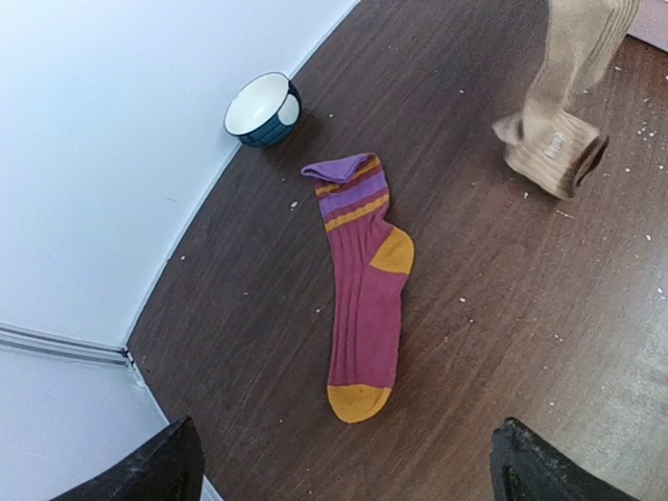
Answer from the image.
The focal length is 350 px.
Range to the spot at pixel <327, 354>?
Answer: Approx. 0.356 meters
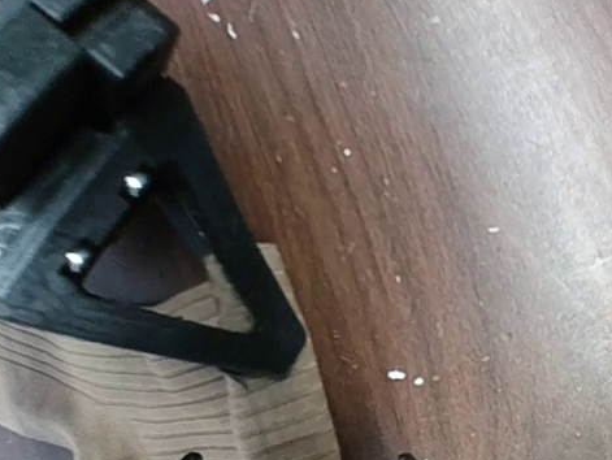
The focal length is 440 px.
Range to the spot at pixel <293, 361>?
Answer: Approx. 0.118 meters
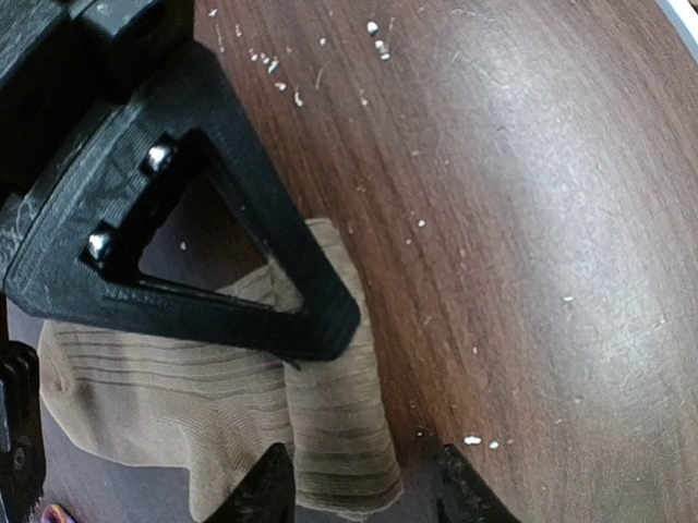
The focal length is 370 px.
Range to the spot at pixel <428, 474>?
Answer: Approx. 0.107 meters
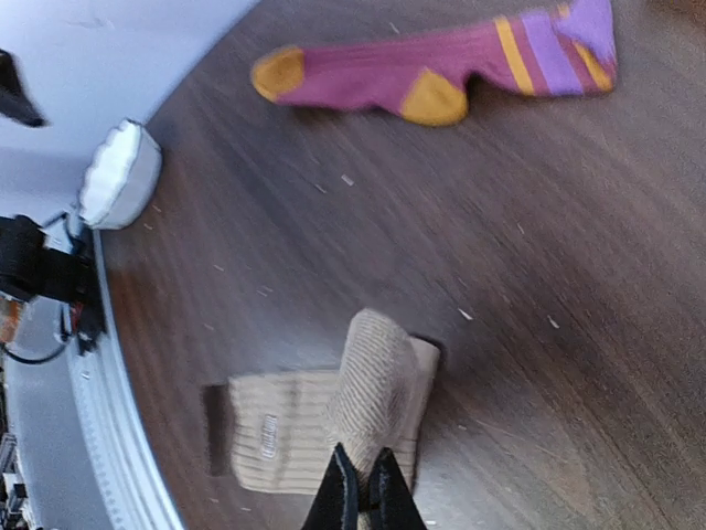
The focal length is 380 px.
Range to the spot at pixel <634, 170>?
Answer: Approx. 0.166 meters
